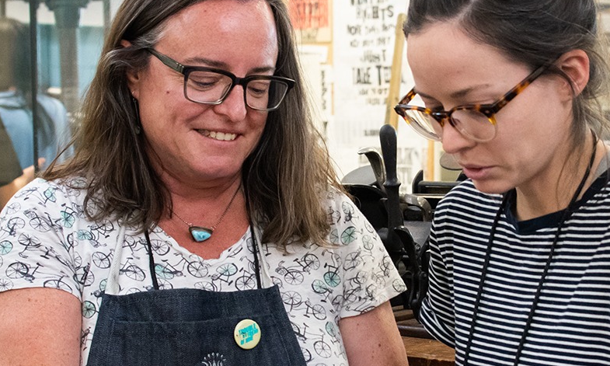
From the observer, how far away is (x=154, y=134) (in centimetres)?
165

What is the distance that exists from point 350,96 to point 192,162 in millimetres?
4577

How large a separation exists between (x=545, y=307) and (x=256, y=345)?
1.49ft

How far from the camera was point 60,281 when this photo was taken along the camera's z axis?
1.53m

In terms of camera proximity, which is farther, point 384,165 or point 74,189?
point 384,165

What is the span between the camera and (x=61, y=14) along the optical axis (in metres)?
6.41

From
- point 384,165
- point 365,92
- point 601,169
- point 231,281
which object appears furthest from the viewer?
point 365,92

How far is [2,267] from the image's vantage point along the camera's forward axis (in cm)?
152

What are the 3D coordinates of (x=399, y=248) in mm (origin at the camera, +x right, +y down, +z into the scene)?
(228, 157, 2584)

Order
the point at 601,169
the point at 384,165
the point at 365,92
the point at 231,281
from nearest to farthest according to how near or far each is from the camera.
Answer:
1. the point at 601,169
2. the point at 231,281
3. the point at 384,165
4. the point at 365,92

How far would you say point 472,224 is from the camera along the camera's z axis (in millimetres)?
1537

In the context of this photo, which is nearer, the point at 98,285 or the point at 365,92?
the point at 98,285

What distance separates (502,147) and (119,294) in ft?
1.98

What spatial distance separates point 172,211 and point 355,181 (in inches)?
44.4

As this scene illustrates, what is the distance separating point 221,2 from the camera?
163 cm

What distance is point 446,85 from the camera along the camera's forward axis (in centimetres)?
133

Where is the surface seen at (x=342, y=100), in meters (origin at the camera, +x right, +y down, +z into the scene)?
(0.21, -0.47, 6.16)

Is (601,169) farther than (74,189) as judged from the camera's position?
No

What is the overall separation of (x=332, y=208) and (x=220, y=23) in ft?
1.21

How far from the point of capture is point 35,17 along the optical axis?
20.6 feet

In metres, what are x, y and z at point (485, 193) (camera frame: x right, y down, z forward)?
(0.25, 0.02, 1.50)

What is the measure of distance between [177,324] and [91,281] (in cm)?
14

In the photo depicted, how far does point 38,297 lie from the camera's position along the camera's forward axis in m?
1.51
